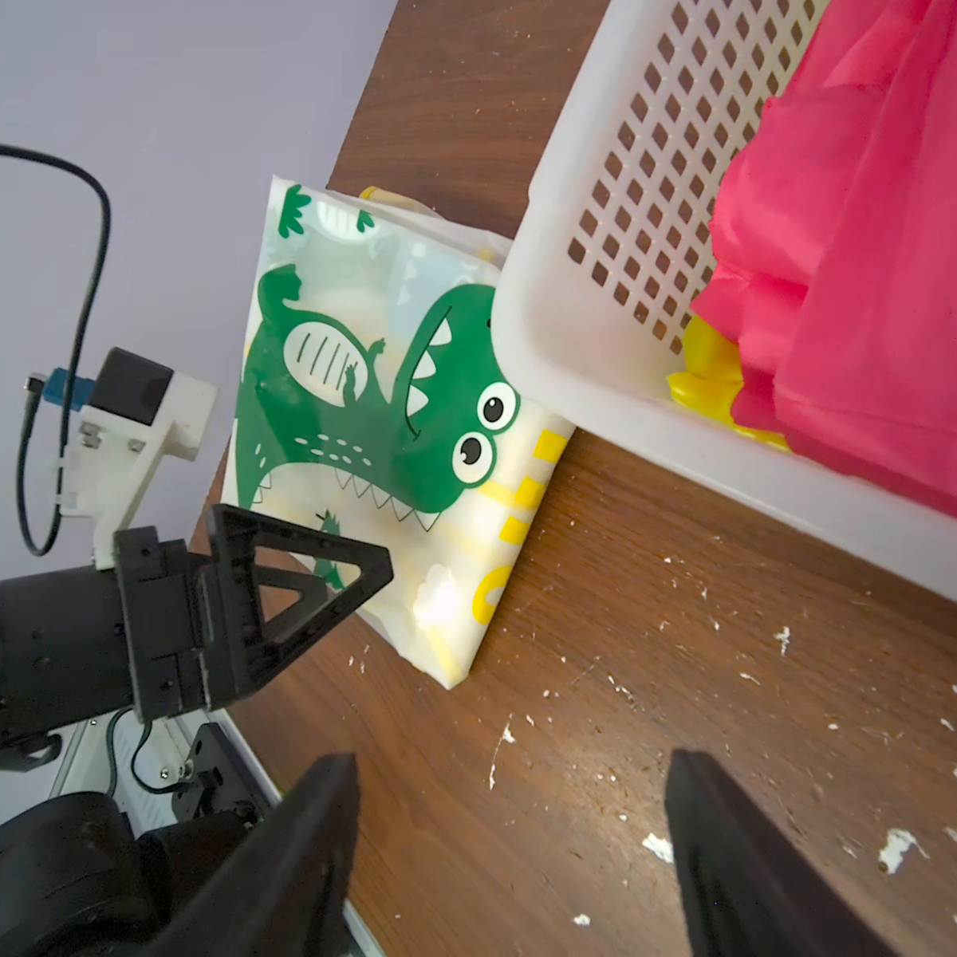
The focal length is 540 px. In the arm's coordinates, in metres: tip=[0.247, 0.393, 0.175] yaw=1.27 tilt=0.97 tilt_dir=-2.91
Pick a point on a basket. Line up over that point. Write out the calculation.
Basket: pixel (611, 261)
Where the gripper would land: (724, 729)
Offset right in the image ≈ -0.003 m
Offset up in the image ≈ 0.160 m
Image right, in the arm's axes = (cos(yaw), sin(yaw)) = (cos(1.27), sin(1.27)) = (0.296, 0.955)
Image up, in the arm's axes = (-sin(yaw), cos(yaw)) = (-0.955, 0.296)
Move = offset right · image right + offset up · image up = -0.003 · (0.296, 0.955) + 0.160 · (-0.955, 0.296) = (-0.154, 0.044) m
Target = tip + move = (0.247, 0.393) + (-0.154, 0.044) = (0.093, 0.437) m
Distance to move = √((-0.154)² + 0.044²) = 0.160 m
Lined up to begin with (within 0.02 m)? 0.160 ≥ 0.02, so no
